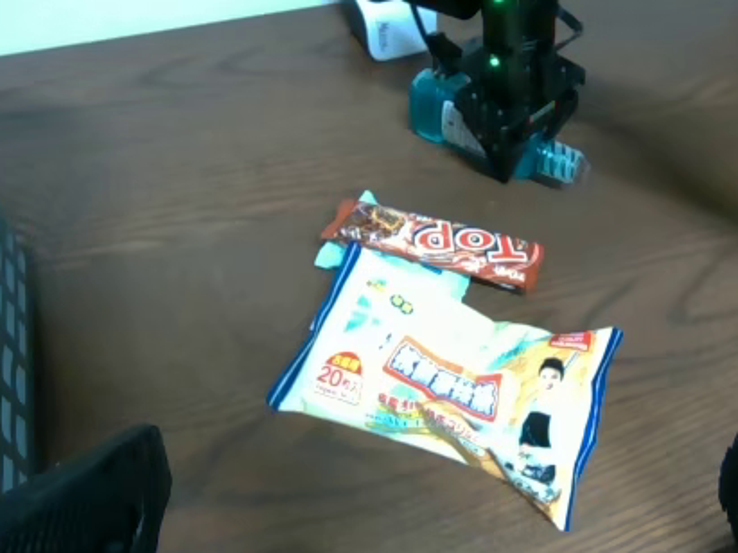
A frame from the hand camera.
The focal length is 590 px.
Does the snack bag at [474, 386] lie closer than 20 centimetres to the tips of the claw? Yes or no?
no

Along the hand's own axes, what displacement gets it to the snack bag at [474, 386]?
right 2.3 centimetres, down 18.7 centimetres, forward 24.8 centimetres

